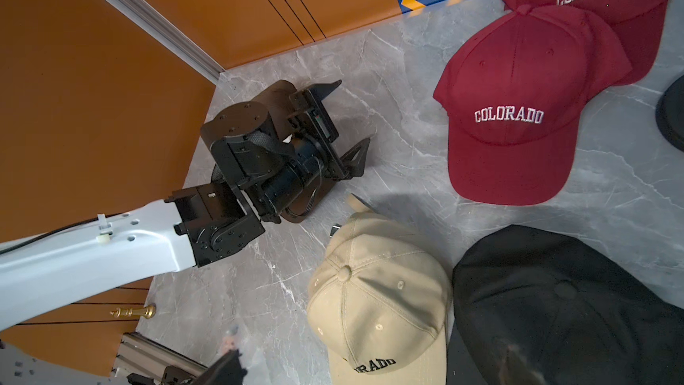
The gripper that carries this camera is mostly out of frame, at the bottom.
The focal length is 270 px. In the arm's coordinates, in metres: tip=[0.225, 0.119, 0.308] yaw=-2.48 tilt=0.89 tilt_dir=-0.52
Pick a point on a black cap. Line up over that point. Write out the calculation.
Black cap: pixel (568, 311)
Where the gripper would land: (459, 333)
Error right in the picture ≈ 0.093 m
Error up in the picture ≈ 0.020 m
Picture right, in the arm's axes = (cos(yaw), sin(yaw)) = (cos(-2.48), sin(-2.48)) = (-0.789, -0.614)
Picture up, in the arm's axes = (-sin(yaw), cos(yaw)) = (0.614, -0.789)
Move = error right * picture right + error up * picture up = 0.093 * (-0.789, -0.614) + 0.020 * (0.614, -0.789) = (-0.061, -0.073) m
Goal = tip + move = (0.225, 0.119) + (-0.061, -0.073) = (0.164, 0.046) m
Length of the move = sqrt((-0.061)^2 + (-0.073)^2) = 0.095 m
Lined up before moving (within 0.02 m)? 0.095 >= 0.02, so no
